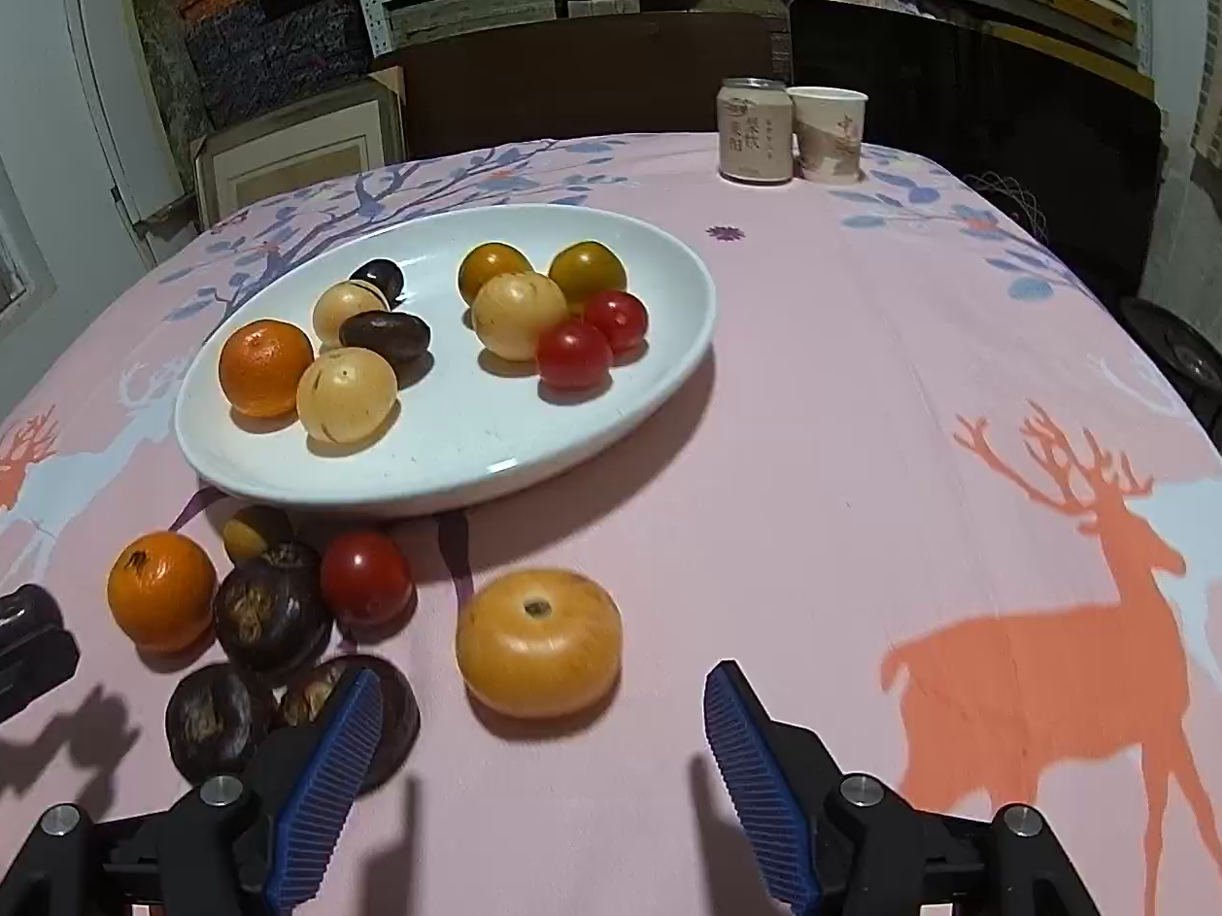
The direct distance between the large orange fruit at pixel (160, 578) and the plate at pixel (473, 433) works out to 13.1 centimeters.
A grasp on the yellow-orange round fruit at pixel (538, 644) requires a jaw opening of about 4.2 centimeters.
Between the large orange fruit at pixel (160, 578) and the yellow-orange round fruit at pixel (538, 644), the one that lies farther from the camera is the large orange fruit.
